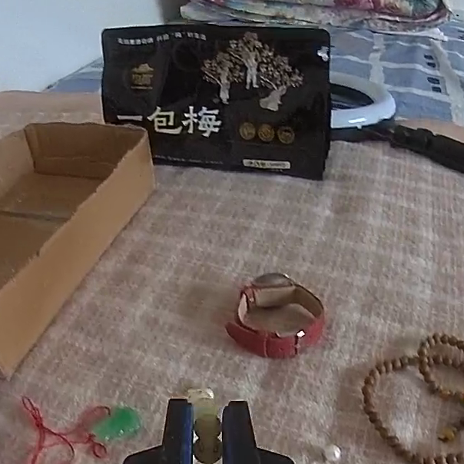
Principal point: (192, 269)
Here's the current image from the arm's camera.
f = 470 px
Along the camera axes (x right, y up, z backward), how far is the red watch from the camera in each direction? Give signed values in meters.
(0.048, -0.001, -0.322)
